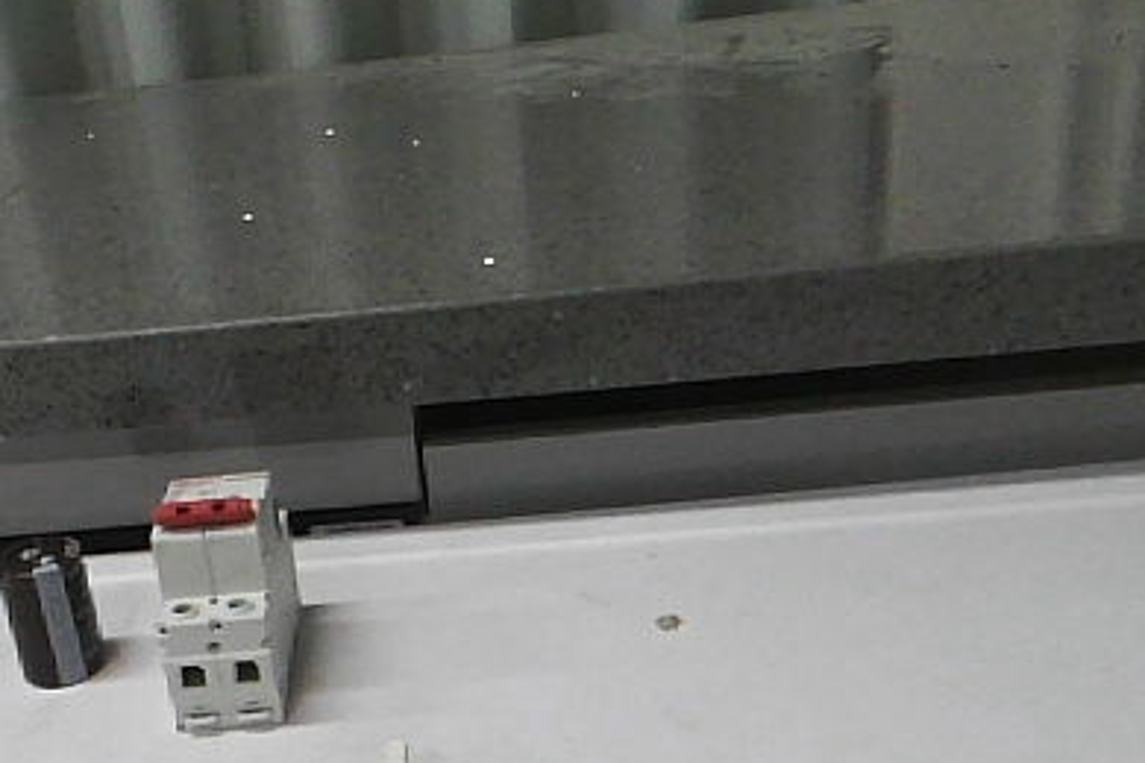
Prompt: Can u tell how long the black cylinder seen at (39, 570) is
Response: 2.0 inches.

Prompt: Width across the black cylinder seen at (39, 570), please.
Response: 1.1 inches.

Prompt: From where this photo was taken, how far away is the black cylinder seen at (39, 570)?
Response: 19.5 inches.

